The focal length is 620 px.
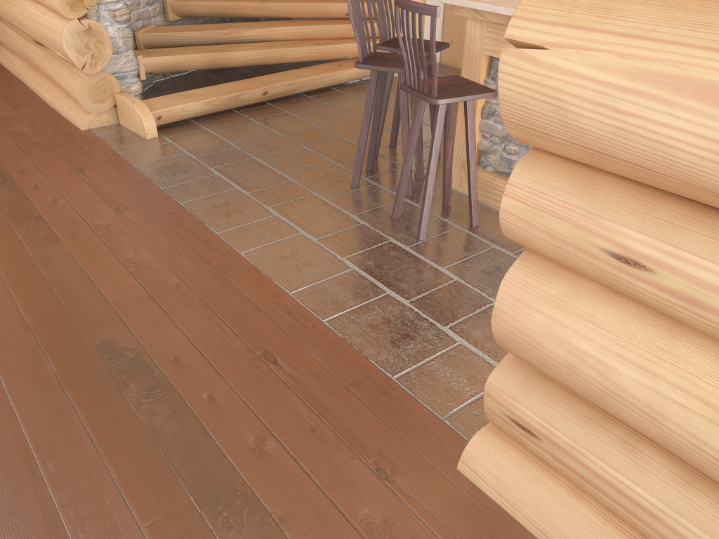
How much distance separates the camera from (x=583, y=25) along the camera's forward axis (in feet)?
4.77

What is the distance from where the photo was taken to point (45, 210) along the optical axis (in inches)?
158

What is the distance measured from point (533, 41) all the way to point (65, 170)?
13.1 ft

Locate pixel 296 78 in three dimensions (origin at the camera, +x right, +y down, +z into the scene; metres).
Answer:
(-0.61, -1.87, 6.09)

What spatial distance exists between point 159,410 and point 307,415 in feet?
1.96

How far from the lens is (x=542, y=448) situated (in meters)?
2.02

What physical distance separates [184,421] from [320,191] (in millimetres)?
2227

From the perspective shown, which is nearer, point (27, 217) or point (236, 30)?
point (27, 217)

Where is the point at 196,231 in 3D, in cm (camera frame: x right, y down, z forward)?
(-99, -23, 380)

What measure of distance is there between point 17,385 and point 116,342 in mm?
435

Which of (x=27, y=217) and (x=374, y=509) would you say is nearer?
(x=374, y=509)

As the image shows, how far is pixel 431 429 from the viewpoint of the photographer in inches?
96.2

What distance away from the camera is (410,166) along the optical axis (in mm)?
3793

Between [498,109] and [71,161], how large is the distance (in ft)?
10.4

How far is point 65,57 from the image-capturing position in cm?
511

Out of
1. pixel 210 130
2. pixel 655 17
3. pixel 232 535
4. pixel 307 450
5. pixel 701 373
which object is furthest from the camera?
pixel 210 130

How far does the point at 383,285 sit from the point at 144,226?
158 centimetres

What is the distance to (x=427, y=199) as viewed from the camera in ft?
11.9

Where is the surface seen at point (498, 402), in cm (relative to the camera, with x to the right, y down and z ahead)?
(47, 45, 212)

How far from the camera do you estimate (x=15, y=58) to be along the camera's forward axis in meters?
6.84

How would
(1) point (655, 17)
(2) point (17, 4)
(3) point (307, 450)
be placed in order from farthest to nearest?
(2) point (17, 4) → (3) point (307, 450) → (1) point (655, 17)

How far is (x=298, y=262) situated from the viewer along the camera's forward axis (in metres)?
3.51

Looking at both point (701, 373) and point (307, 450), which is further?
point (307, 450)
